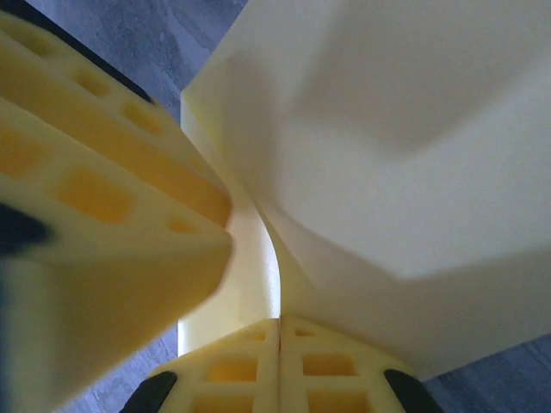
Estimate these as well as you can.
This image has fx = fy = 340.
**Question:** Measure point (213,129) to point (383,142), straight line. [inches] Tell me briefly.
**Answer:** Estimated: 2.0 in.

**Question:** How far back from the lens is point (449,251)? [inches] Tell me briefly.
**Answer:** 2.7 in from the camera.

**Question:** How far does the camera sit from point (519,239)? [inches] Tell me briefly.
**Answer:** 2.4 in.

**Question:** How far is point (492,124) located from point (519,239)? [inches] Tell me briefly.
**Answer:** Looks like 0.9 in.

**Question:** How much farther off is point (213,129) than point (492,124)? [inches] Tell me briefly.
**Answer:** It's 1.5 in deeper.

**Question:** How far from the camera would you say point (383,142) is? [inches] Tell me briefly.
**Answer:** Estimated at 2.8 in.

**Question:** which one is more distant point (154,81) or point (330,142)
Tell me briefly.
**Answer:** Point (154,81) lies farther out.

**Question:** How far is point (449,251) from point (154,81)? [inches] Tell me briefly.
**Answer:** I get 3.9 in.

